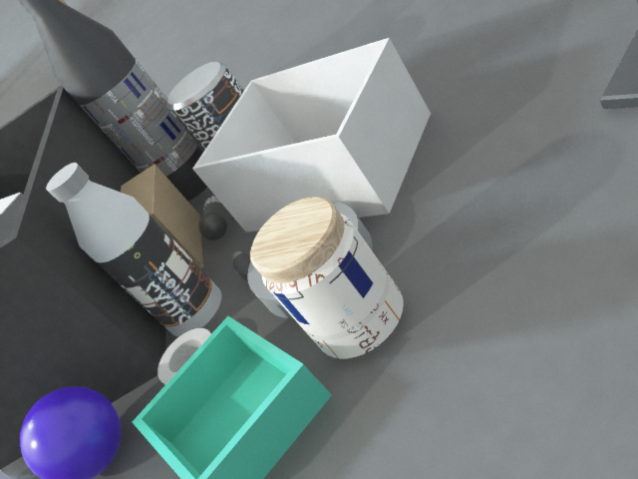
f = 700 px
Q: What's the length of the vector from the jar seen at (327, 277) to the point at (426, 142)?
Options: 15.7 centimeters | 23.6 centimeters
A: 23.6 centimeters
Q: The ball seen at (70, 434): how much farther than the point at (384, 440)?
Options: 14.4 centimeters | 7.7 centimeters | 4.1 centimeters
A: 7.7 centimeters
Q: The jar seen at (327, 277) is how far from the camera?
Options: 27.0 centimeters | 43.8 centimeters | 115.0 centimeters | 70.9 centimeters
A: 43.8 centimeters
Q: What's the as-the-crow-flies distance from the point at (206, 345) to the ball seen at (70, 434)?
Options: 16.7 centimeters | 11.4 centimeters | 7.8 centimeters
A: 11.4 centimeters
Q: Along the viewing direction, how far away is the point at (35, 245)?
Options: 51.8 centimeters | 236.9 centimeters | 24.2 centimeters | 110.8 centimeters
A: 51.8 centimeters
